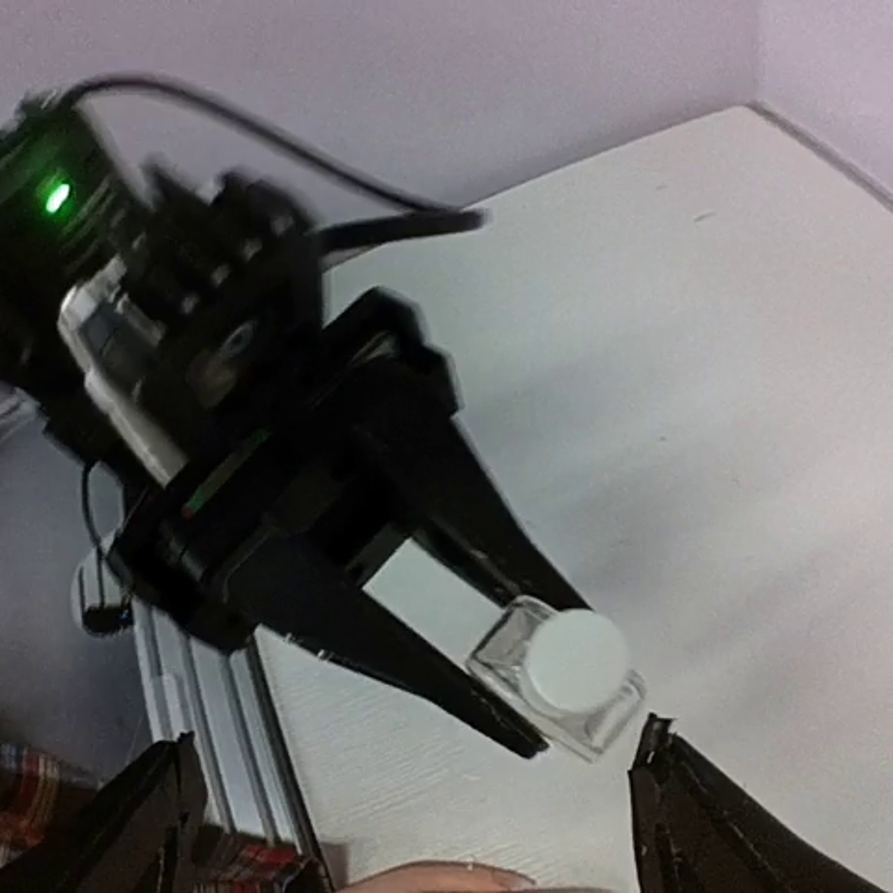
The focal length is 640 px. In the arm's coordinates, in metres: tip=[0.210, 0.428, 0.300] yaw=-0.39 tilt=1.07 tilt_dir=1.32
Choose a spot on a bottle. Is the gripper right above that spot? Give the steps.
Bottle: at (560, 681)
Spot straight below the gripper: (550, 809)
Gap right in the image ≈ 0.020 m
Gap up in the image ≈ 0.019 m
Image right, in the arm's axes = (cos(yaw), sin(yaw)) = (cos(-0.39), sin(-0.39)) = (0.925, -0.380)
Image up, in the arm's axes = (-sin(yaw), cos(yaw)) = (0.380, 0.925)
Move = gap right × image right + gap up × image up = 0.020 × (0.925, -0.380) + 0.019 × (0.380, 0.925) = (0.026, 0.010) m
New position = tip + move = (0.210, 0.428) + (0.026, 0.010) = (0.236, 0.438) m
Length of the move = √(0.026² + 0.010²) = 0.028 m
Lined up (within 0.02 m)? 0.028 ≥ 0.02, so no
